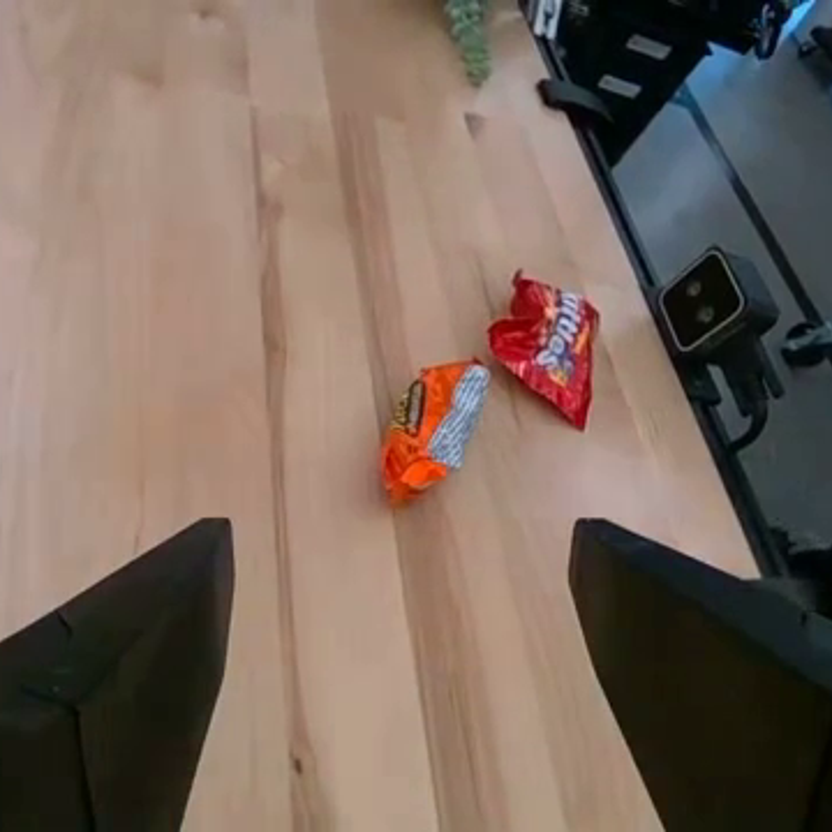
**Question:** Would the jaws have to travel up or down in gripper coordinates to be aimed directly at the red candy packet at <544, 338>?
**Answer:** Down

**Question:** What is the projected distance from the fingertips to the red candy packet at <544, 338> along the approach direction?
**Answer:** 25.5 centimeters

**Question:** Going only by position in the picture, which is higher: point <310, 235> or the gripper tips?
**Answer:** Point <310, 235>

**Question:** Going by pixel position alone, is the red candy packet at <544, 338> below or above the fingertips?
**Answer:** Above

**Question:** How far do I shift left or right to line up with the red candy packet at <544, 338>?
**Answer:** Right 8.6 centimeters

